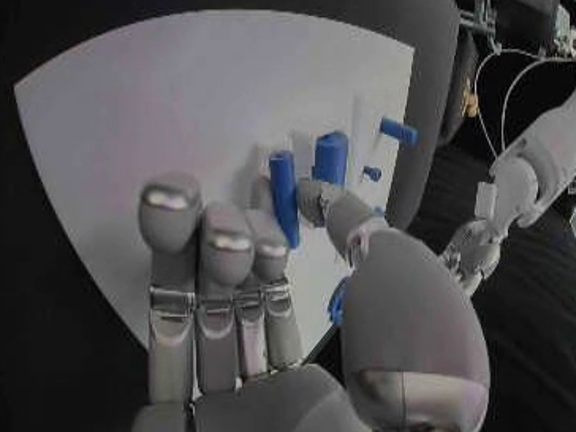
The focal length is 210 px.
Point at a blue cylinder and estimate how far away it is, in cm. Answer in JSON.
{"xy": [331, 151], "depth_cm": 13.7}
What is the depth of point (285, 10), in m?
0.098
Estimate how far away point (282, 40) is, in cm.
10.4
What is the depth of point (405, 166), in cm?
38.3
